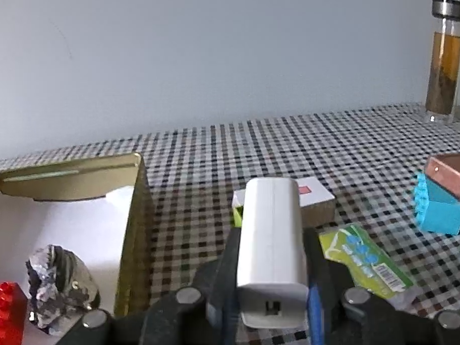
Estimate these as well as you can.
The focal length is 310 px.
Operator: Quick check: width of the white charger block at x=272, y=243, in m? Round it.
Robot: 0.02
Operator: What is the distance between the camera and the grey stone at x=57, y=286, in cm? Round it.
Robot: 14
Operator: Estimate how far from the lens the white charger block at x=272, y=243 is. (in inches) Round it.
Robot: 4
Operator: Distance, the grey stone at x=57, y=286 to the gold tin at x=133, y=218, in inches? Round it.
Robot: 3
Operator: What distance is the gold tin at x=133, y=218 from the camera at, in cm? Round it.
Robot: 19
